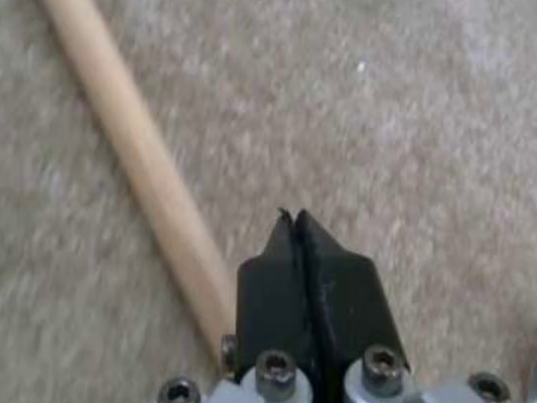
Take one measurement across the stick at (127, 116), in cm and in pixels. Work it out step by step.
Actual size ≈ 1.6 cm
Edges: (101, 129), (148, 107)
Size in the image = √((148 - 101)² + (129 - 107)²) = 52 px
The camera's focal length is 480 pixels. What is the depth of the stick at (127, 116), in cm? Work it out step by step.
Distance = focal length × actual size / size in the image = 480 × 1.6 / 52 = 14.8 cm
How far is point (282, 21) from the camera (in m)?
0.225
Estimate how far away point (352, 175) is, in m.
0.216
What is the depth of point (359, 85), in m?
0.240
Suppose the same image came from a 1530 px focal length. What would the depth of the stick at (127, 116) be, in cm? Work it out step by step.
Distance = focal length × actual size / size in the image = 1530 × 1.6 / 52 = 47.1 cm
